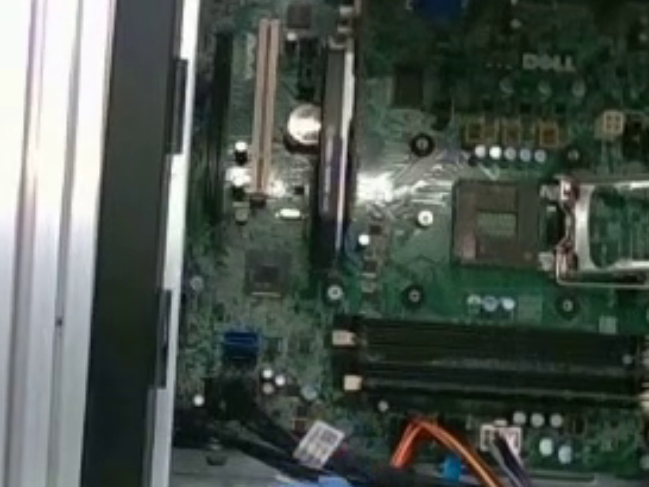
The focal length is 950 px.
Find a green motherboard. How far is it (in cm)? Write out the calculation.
Location: (381, 148)
Edge pixels: (415, 412), (446, 14)
Span in pixels = sqrt((446 - 415)^2 + (412 - 14)^2) = 399 px
True span ≈ 19.9 cm
Depth = focal length * true span / span in pixels = 950 * 19.9 / 399 = 47.4 cm
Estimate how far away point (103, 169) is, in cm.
29.8
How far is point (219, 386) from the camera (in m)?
0.43
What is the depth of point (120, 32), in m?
0.30
